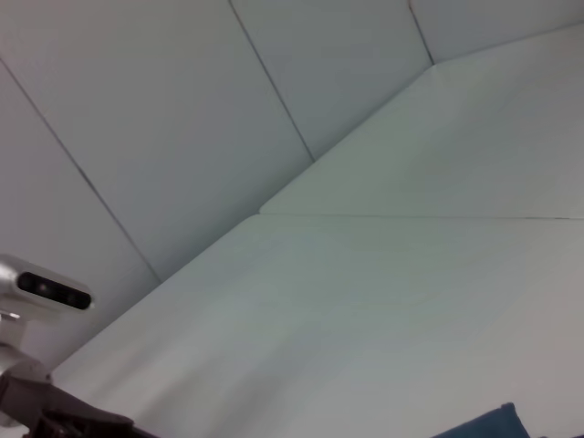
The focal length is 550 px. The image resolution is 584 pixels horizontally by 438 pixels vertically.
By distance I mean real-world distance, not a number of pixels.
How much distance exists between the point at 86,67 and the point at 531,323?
2.553 ft

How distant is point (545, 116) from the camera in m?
0.753

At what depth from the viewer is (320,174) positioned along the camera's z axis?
1024 mm

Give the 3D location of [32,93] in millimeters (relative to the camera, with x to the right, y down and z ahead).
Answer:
(-414, -200, 873)

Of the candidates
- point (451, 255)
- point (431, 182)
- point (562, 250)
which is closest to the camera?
point (562, 250)

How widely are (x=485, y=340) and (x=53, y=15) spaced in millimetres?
798

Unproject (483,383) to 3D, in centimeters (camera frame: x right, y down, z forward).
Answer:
(13.8, 12.0, 41.3)

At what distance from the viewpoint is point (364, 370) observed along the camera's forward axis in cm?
49.2

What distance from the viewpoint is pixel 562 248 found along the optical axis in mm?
500

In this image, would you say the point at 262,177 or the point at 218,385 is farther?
the point at 262,177

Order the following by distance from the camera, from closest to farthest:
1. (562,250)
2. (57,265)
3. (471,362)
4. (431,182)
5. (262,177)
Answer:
1. (471,362)
2. (562,250)
3. (431,182)
4. (57,265)
5. (262,177)

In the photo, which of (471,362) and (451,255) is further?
(451,255)

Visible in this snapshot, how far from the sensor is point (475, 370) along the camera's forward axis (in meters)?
0.427

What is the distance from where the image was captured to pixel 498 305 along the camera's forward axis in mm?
478

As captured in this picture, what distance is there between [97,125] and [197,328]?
1.351 feet

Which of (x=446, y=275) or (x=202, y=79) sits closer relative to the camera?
(x=446, y=275)

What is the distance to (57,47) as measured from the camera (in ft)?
2.894

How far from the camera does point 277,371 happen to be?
556mm

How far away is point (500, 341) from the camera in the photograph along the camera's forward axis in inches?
17.31

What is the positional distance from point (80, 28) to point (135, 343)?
1.664 feet

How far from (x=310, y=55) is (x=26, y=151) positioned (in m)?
0.559

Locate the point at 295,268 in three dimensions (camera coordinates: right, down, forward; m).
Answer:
(-0.003, 0.063, 0.740)

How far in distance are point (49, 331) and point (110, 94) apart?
406mm
